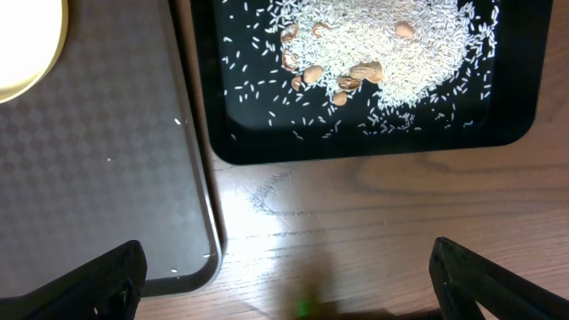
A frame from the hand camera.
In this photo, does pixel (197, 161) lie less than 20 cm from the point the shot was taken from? No.
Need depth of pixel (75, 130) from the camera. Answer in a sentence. It's roughly 27.5 cm from the lens.
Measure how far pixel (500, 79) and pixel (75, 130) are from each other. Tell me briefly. Looks like 40.2 cm.
